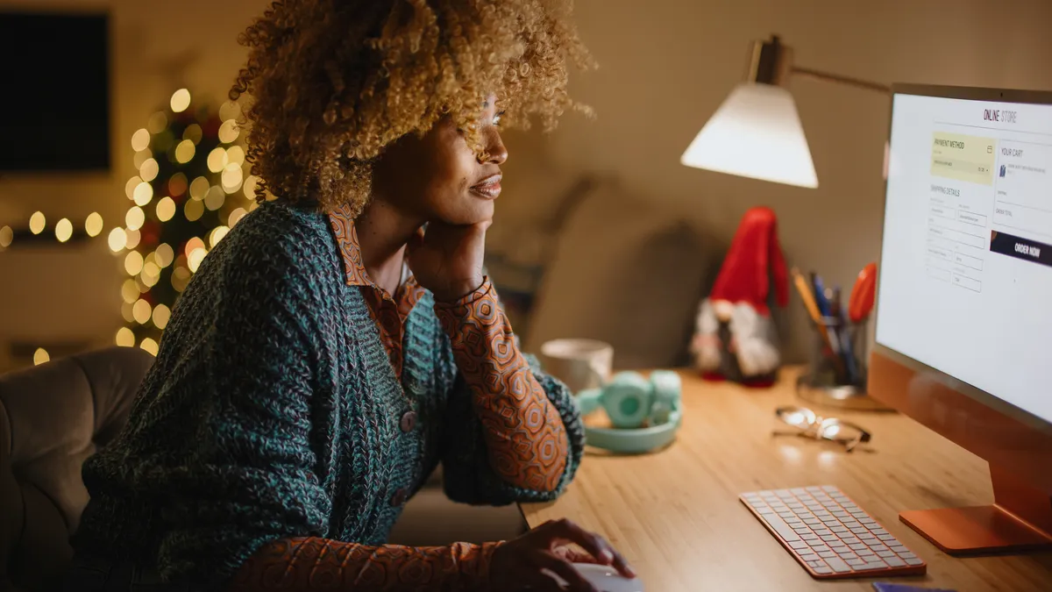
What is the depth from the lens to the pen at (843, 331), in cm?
168.5
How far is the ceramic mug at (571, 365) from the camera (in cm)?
164.7
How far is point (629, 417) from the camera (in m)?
1.507
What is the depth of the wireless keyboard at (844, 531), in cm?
114.1
